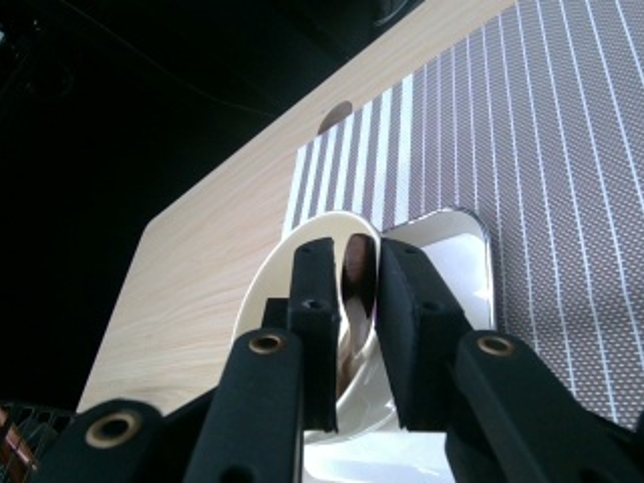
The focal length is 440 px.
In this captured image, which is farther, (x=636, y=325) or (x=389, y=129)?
(x=389, y=129)

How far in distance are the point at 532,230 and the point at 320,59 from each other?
1526 mm

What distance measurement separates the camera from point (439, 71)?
0.338m

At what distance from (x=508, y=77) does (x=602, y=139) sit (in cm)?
8.7

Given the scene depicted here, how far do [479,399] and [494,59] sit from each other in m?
0.293

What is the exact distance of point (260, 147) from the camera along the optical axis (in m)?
0.562

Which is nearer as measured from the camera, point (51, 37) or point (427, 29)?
point (427, 29)

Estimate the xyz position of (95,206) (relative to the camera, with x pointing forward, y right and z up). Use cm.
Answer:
(130.3, -68.5, 10.7)

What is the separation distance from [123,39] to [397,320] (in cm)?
156.7

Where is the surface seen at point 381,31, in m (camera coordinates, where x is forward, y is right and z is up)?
(1.758, 0.238, 0.846)

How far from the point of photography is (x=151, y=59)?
1414 millimetres

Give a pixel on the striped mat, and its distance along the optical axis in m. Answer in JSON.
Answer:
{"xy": [580, 172], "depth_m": 0.217}

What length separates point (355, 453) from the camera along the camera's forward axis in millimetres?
243

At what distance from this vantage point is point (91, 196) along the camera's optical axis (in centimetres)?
130.2

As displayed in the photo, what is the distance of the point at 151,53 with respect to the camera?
1.403m

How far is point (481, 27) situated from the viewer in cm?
32.1

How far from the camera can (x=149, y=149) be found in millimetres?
1452
